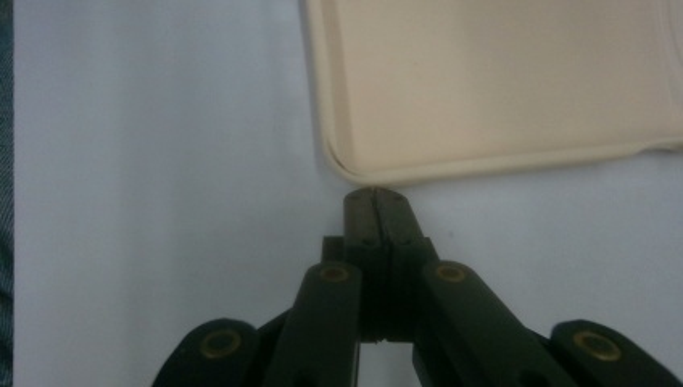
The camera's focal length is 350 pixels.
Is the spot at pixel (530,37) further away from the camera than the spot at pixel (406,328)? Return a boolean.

true

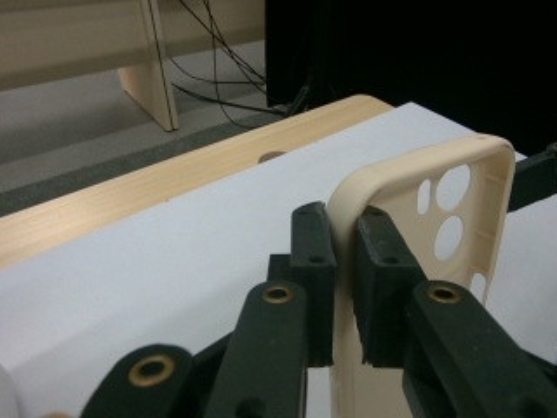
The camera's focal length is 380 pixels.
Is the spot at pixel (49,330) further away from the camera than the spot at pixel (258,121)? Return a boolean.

false

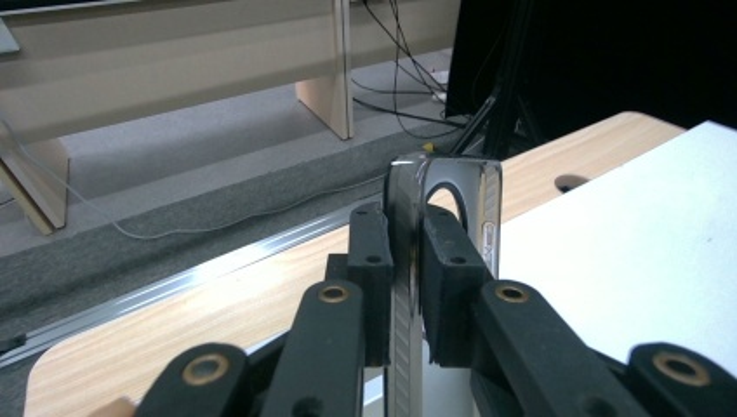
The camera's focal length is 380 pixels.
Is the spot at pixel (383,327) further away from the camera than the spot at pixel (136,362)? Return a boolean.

false

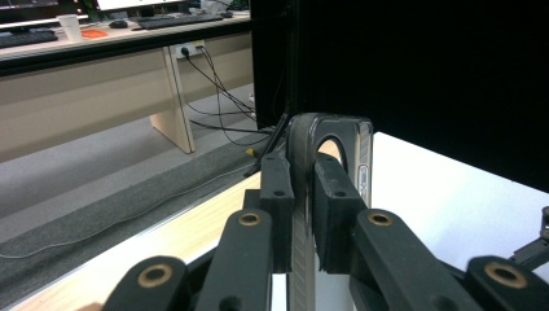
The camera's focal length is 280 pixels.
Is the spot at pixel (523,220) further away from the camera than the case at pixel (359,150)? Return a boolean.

true

